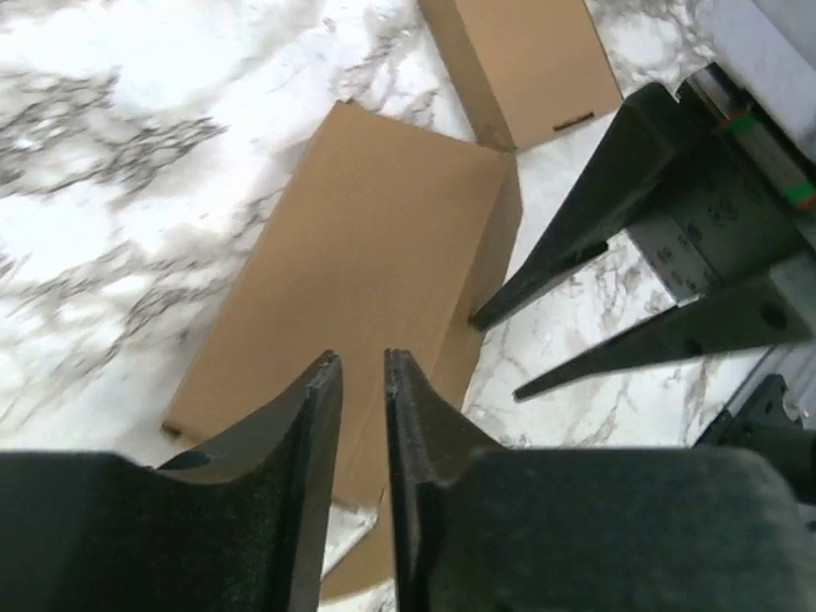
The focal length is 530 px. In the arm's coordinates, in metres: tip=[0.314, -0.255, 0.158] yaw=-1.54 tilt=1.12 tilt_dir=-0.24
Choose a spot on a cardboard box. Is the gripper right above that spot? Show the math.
Cardboard box: pixel (511, 24)
Where the gripper would land: (277, 370)
Gap right in the image: about 0.165 m
Gap up in the image: about 0.238 m
Image right, in the arm's axes = (cos(yaw), sin(yaw)) = (cos(-1.54), sin(-1.54)) = (0.031, -1.000)
Image up, in the arm's axes = (-sin(yaw), cos(yaw)) = (1.000, 0.031)
Move = gap right * image right + gap up * image up = 0.165 * (0.031, -1.000) + 0.238 * (1.000, 0.031) = (0.243, -0.158) m
Goal = tip + move = (0.314, -0.255) + (0.243, -0.158) = (0.557, -0.413) m
Distance to move = sqrt(0.243^2 + (-0.158)^2) = 0.290 m
Lined up (within 0.02 m)? 0.290 >= 0.02, so no
